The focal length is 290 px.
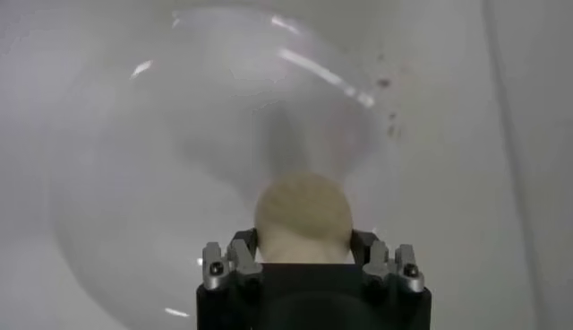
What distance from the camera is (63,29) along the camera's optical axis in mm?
274

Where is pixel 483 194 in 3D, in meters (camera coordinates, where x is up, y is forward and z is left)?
(-0.031, 0.329, -0.220)

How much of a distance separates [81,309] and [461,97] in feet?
1.439

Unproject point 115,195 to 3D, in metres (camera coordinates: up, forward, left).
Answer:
(-0.026, 0.267, 0.160)

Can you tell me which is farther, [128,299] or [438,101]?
[438,101]

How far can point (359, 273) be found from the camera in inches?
6.24

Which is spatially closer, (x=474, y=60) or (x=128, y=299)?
(x=128, y=299)

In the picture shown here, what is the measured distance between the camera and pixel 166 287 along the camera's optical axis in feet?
0.882

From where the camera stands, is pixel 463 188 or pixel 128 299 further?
pixel 463 188

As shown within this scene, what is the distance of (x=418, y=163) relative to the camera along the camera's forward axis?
12.57 inches

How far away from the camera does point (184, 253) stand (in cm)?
27.3

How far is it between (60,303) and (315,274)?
0.796 ft

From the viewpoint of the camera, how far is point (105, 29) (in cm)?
28.0

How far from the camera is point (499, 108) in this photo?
339 millimetres

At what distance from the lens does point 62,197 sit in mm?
258

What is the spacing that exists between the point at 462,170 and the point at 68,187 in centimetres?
39.7

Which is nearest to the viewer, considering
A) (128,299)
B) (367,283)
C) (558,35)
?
(367,283)

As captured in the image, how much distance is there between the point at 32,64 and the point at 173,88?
127mm

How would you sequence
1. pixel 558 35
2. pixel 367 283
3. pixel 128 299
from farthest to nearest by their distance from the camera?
pixel 558 35, pixel 128 299, pixel 367 283

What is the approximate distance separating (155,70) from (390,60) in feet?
0.803

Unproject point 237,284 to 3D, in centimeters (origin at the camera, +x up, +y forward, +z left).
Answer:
(-6.0, 14.8, 2.6)

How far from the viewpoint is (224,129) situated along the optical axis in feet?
0.945

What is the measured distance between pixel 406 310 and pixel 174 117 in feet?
0.812
